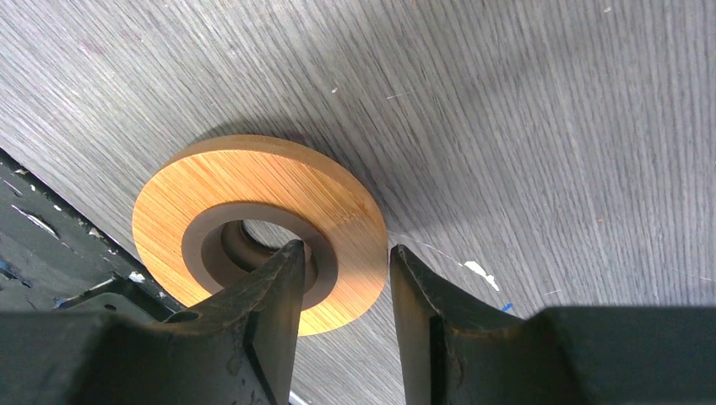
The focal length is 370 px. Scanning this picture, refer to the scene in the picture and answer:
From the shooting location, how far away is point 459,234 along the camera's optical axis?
0.16 m

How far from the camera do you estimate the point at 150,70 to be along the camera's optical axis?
0.412ft

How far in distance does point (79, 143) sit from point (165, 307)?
0.10 metres

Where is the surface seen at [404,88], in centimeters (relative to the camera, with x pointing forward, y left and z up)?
(12.3, -1.7, 4.0)

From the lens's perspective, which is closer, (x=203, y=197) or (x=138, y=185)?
(x=203, y=197)

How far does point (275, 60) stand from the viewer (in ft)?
0.40

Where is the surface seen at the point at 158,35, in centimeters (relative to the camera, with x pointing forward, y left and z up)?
(11.8, 6.4, 5.6)

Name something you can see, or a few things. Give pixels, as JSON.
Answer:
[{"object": "light wooden ring", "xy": [254, 194]}]

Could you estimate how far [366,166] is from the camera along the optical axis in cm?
14.3

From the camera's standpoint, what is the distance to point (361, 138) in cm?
13.6

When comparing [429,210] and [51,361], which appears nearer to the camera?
[51,361]

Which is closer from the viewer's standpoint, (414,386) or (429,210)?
(414,386)

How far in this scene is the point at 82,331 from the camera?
0.109ft

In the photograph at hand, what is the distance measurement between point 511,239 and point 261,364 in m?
0.12

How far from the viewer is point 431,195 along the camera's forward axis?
14.9 centimetres

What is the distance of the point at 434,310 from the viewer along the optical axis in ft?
0.26

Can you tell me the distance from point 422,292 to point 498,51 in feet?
0.26

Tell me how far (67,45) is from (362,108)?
4.03 inches
